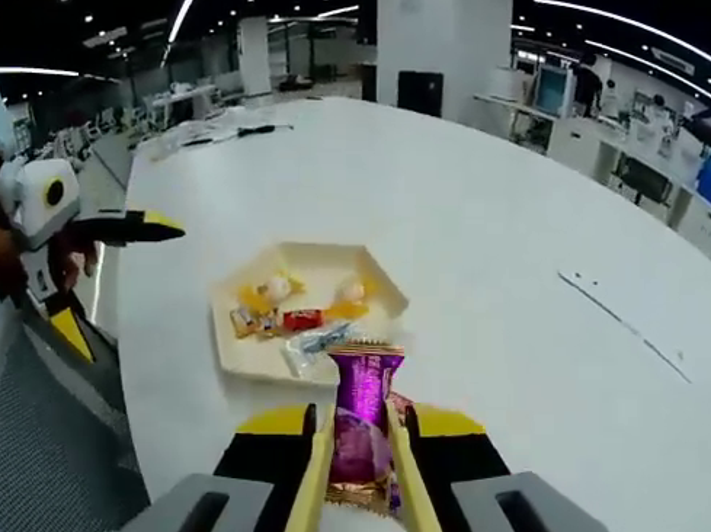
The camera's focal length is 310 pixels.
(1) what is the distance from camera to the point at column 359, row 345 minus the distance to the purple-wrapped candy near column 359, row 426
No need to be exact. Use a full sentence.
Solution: The point at column 359, row 345 sits deeper in the scene than the purple-wrapped candy near column 359, row 426, by 4 cm.
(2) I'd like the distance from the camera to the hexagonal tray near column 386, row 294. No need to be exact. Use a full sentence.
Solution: From where the picture was taken, the hexagonal tray near column 386, row 294 is about 35 cm away.
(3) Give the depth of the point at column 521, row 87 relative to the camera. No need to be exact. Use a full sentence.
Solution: The distance between the lens and the point at column 521, row 87 is 203 cm.
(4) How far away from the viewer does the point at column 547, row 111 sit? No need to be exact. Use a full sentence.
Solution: Looking through the camera, the point at column 547, row 111 is about 180 cm away.
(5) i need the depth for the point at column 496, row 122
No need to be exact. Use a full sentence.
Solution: The distance from the camera to the point at column 496, row 122 comes out to 276 cm.
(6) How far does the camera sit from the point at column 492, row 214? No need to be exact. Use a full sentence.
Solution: Seen from the camera, the point at column 492, row 214 lies at a depth of 53 cm.
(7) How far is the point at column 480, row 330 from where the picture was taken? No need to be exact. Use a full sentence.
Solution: The camera sees the point at column 480, row 330 at a depth of 32 cm.
